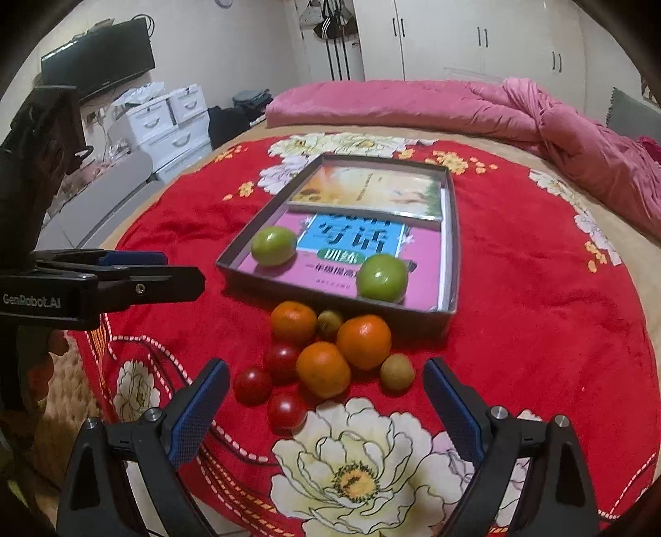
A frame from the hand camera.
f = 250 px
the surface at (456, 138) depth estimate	53.9 cm
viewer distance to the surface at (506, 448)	4.9 cm
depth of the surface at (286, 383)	19.3 cm
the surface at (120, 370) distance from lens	21.0 cm
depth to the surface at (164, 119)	97.6 cm
